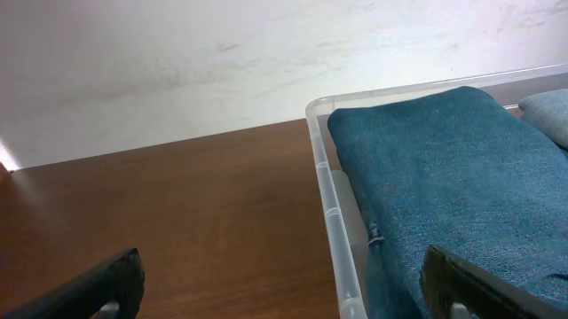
[request] From where the fingers are now, what move reaches the container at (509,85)? Give all three directions. (Unit: inches) A rough figure will do. Write numbers in words.
[reply] right: ten inches; up: zero inches; forward: ten inches
[request] Teleop check — nudging the hand 2 inches forward, would it still be short of the denim at (456,171)?
[reply] yes
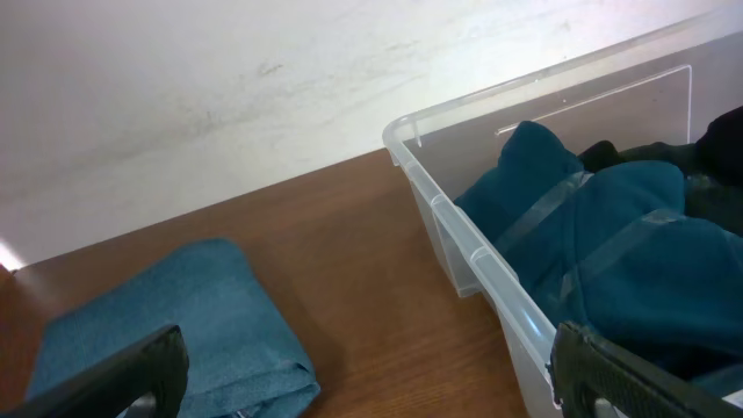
[request] From where the fingers are now, what move reaches the container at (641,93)? Give all three directions. (Unit: inches) A rough figure will do. Write numbers in words.
[reply] right: nine inches; up: one inch; forward: eleven inches
[request] Teleop check — nudging the hand 5 inches forward, would it still be short of the blue cloth at (197,292)?
[reply] yes
